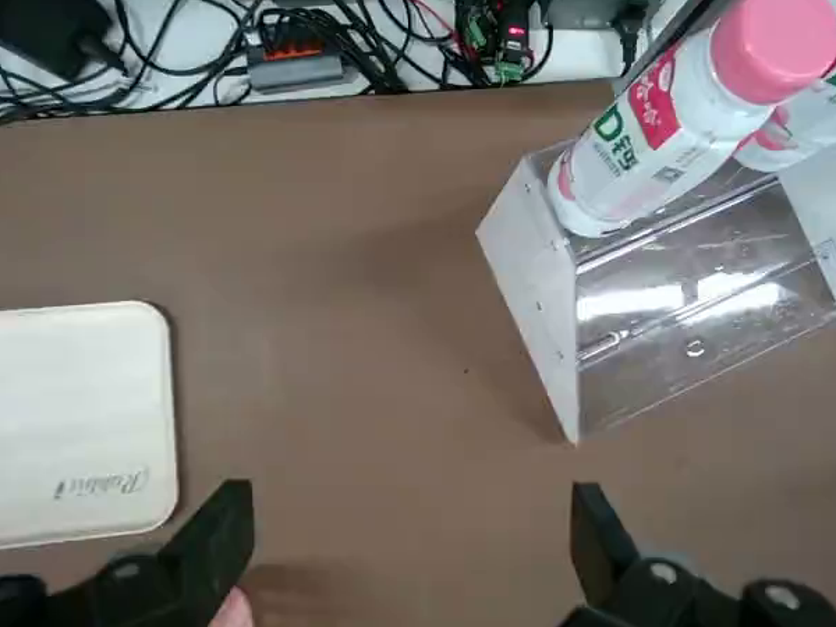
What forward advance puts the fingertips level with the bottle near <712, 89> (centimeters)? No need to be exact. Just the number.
7
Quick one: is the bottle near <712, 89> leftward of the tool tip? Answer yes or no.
no
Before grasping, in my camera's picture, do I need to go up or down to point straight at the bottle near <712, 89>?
up
